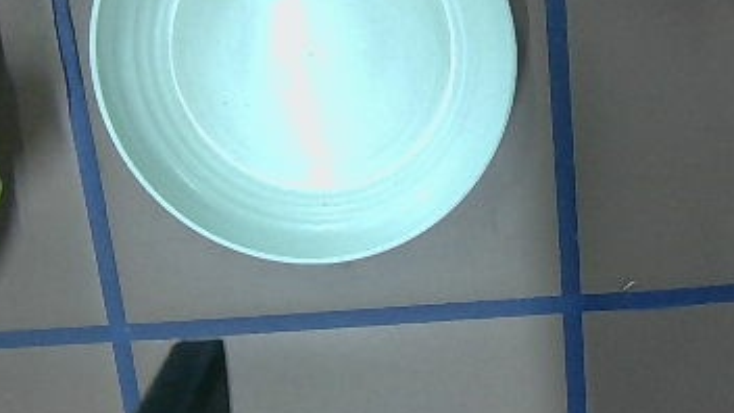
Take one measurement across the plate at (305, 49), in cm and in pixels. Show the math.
Physical span ≈ 19.6 cm
Opposite edges: (90, 52), (516, 52)
Span in pixels = 516 - 90 = 426 px
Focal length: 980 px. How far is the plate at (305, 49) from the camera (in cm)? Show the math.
Depth = focal length · physical span / span in pixels = 980 · 19.6 / 426 = 45.1 cm
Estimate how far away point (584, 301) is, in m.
0.501
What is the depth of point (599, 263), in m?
0.495
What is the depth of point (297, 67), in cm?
46.6
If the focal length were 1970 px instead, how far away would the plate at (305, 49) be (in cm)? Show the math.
Depth = focal length · physical span / span in pixels = 1970 · 19.6 / 426 = 90.6 cm
